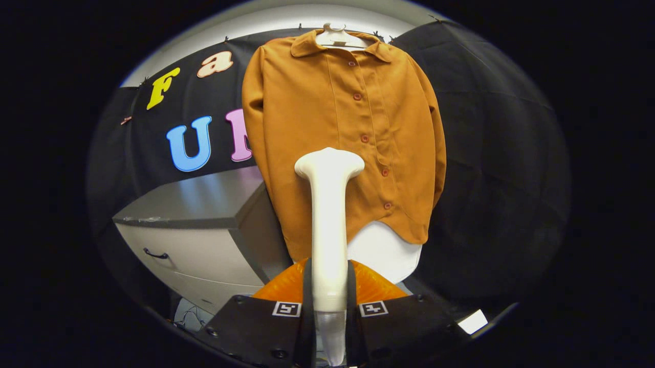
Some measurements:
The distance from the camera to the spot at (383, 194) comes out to 34.9cm.
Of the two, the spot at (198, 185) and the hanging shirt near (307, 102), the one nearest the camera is the hanging shirt near (307, 102).
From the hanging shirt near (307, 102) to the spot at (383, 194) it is 26.7cm.
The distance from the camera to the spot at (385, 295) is 7.9cm.
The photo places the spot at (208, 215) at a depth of 17.3cm.
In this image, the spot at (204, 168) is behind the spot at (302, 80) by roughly 45.8cm.
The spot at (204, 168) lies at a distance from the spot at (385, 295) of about 99.6cm.
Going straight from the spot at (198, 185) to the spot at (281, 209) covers 25.1cm.
